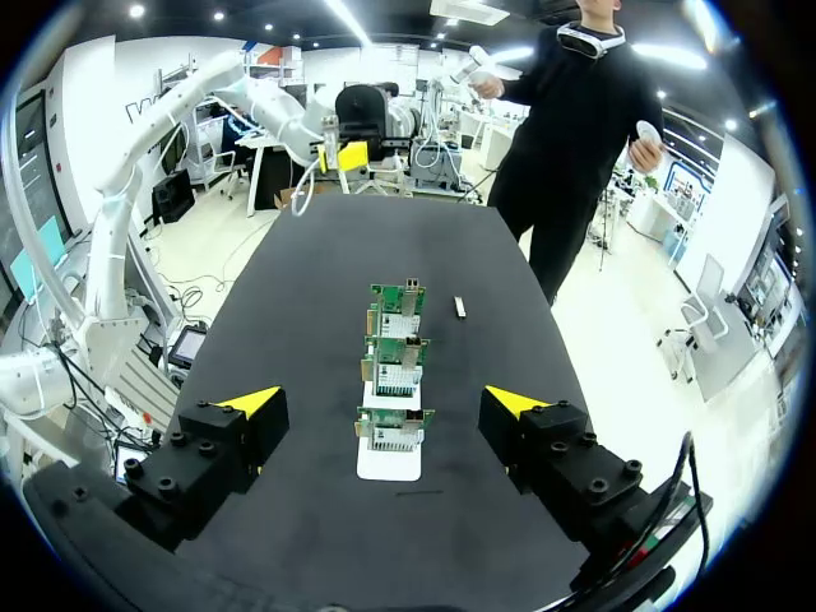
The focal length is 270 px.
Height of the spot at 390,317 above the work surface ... 9.6 cm.
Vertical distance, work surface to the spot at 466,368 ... 0.0 cm.
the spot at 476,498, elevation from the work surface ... 0.0 cm.
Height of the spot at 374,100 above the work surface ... 33.6 cm.
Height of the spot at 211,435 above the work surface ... 28.7 cm.
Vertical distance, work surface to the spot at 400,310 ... 10.9 cm.
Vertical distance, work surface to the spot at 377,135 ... 29.2 cm.
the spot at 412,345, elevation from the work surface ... 14.4 cm.
